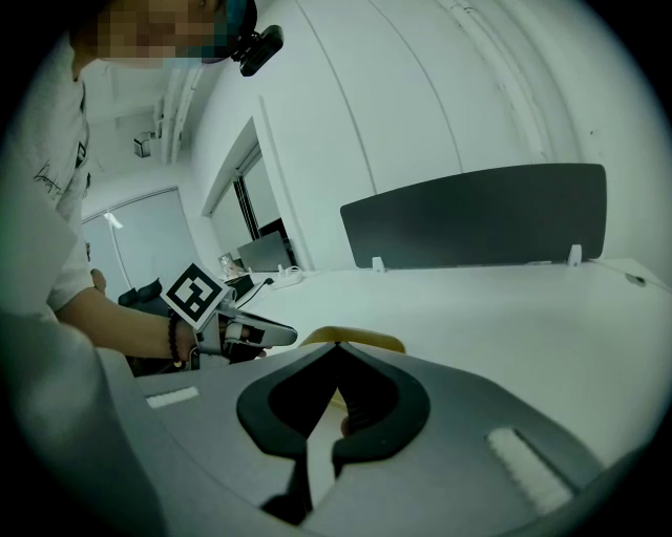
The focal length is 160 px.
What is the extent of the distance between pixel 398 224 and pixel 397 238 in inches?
1.67

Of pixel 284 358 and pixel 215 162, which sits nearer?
pixel 284 358

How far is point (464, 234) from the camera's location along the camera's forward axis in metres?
0.340

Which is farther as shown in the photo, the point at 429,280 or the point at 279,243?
the point at 279,243

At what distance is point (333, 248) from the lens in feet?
2.522

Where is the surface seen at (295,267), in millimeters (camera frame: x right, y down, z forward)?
(-237, 13, 876)

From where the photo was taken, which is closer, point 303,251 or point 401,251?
point 401,251

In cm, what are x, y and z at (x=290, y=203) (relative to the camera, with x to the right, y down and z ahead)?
(-25.4, -33.2, 80.3)

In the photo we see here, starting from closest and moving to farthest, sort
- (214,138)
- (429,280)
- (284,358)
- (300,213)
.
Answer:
(284,358) → (429,280) → (300,213) → (214,138)

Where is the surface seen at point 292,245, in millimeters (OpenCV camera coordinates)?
(-263, -115, 899)

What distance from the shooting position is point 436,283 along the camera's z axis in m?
0.371

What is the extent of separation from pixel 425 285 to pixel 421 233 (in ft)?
0.480

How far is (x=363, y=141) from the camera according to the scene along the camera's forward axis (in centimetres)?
48.5

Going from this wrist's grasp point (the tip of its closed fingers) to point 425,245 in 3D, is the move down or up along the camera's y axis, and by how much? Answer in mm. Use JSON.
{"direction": "up", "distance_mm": 109}

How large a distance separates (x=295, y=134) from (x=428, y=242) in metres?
0.754

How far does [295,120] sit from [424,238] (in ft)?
2.552

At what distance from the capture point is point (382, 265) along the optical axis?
0.518 m

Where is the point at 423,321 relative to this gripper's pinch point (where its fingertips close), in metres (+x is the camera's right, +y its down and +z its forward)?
(0.173, 0.055, 0.169)

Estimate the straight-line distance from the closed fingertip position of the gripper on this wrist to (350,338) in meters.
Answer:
0.169

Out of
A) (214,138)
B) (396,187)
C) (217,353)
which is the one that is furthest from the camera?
(214,138)

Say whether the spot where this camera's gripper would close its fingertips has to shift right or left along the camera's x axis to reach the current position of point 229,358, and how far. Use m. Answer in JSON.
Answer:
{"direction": "left", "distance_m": 0.153}

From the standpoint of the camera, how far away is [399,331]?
274 millimetres

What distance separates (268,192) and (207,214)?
1.801 meters

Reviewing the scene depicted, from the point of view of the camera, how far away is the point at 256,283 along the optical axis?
90.8 cm

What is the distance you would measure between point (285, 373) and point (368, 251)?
503mm

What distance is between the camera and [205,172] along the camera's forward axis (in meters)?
1.419

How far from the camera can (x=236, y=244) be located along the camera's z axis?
1.816 m
